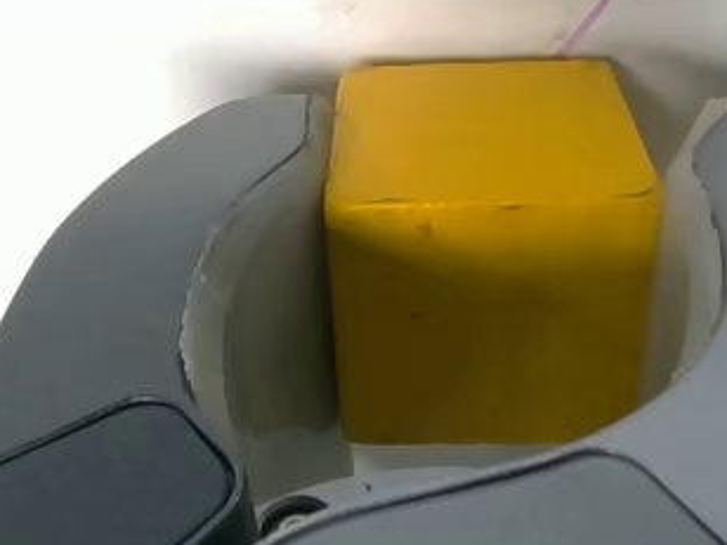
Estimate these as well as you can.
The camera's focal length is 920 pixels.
The estimated distance from the yellow cube seen at (492, 253) to point (437, 444) is 0.032 m.
Out of the yellow cube seen at (492, 253) and point (79, 20), the one further from the camera is point (79, 20).
Of point (440, 168) and point (600, 24), the lower depth value goes to point (440, 168).
From where the picture was taken, point (100, 477) is about 0.071 m away.
The distance from the camera to point (76, 359) is 0.081 m.
Point (414, 213) lies at roughly 0.105 m from the camera.
The distance from the camera to point (437, 444) is 0.125 m.
